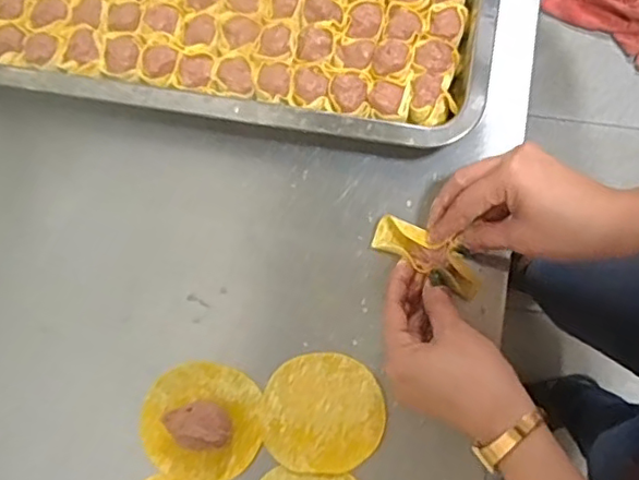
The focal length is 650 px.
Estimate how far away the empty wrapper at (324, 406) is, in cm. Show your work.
Opposite edges: (261, 414), (386, 414)
Real size ≈ 8.6 cm
Size in pixels = 386 − 261 = 125 px
Distance = focal length × real size / size in pixels = 650 × 8.6 / 125 = 44.7 cm
